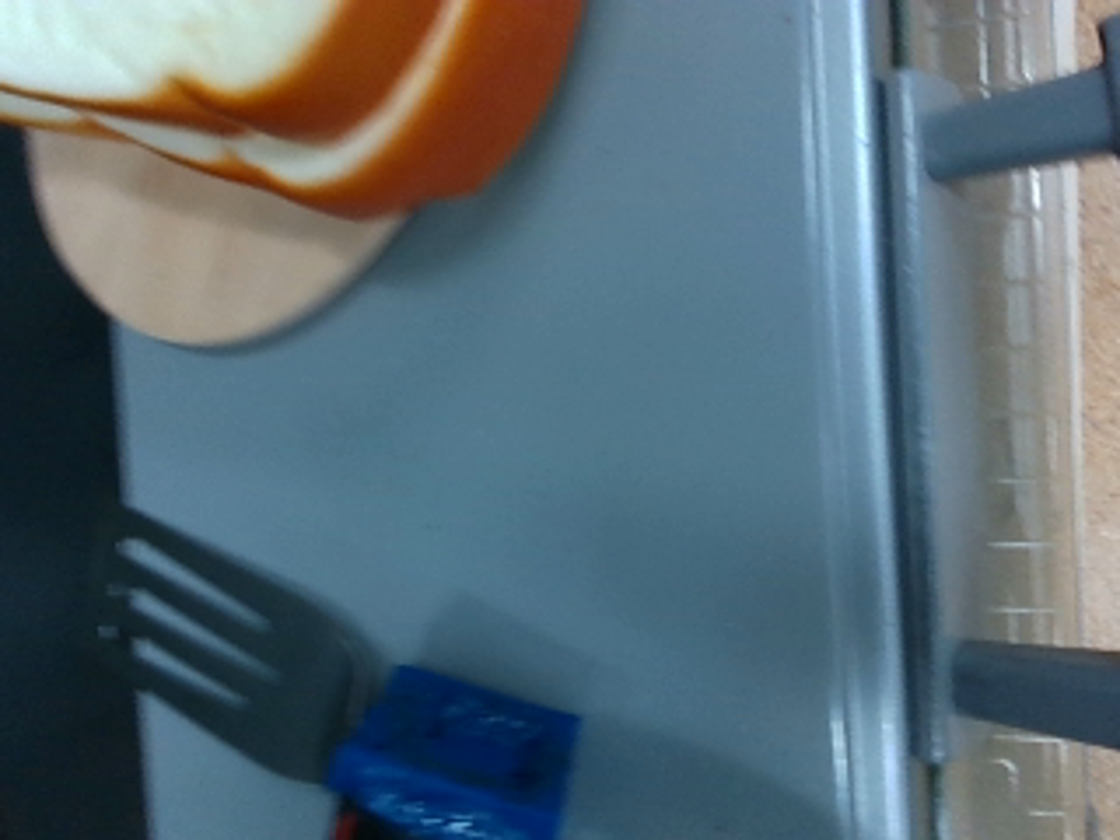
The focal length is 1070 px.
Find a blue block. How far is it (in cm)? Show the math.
Position in the image: (456, 754)
Opposite edges: (354, 733), (561, 798)
Size in the image = √((561 − 354)² + (798 − 733)²) = 217 px
Actual size ≈ 3.9 cm
Depth = focal length × actual size / size in the image = 1070 × 3.9 / 217 = 19.2 cm
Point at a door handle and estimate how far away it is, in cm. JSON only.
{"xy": [1020, 127], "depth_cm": 18.9}
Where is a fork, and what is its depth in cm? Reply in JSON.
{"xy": [194, 631], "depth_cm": 26.0}
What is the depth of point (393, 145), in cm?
17.0
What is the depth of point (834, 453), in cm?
20.2
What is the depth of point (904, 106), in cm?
19.8
